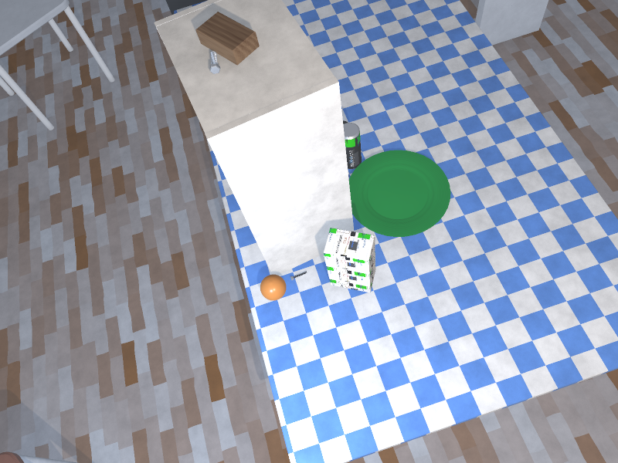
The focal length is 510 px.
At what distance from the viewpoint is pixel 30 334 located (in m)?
1.931

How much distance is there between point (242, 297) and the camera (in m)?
1.893

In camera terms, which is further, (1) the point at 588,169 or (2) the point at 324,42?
(1) the point at 588,169

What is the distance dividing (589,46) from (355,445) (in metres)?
2.106

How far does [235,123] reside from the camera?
773 mm

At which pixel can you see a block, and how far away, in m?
(228, 38), 0.820 m

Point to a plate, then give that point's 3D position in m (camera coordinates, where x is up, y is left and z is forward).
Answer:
(398, 193), at (0.098, -0.231, 1.295)

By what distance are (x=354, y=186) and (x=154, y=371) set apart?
1.031 metres

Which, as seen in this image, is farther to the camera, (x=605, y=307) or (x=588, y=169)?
(x=588, y=169)

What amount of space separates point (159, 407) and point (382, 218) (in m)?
1.057

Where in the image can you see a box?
[350,259]

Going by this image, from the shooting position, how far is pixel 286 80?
803 mm

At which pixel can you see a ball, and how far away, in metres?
(273, 287), 1.155 metres

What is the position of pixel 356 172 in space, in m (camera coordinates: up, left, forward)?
(0.156, -0.125, 1.330)

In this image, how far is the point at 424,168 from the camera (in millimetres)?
1313

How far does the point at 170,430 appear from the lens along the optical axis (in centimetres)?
169.7

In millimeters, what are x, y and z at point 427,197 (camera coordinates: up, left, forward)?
(87, -300, 1279)

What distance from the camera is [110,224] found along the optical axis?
2126 millimetres

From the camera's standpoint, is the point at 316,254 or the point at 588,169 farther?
the point at 588,169

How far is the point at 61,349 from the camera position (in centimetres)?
188.7

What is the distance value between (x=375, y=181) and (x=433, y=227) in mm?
195
